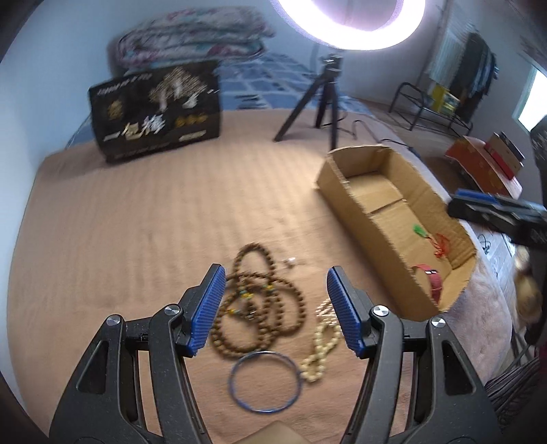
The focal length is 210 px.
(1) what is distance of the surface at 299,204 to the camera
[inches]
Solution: approximately 11.9 in
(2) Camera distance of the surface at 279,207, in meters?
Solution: approximately 0.293 m
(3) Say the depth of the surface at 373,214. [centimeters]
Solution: approximately 30.5 cm
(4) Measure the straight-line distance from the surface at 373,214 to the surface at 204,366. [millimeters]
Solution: approximately 305 mm
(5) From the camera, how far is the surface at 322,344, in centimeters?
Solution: approximately 18.8 cm
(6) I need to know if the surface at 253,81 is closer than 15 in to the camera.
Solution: nope
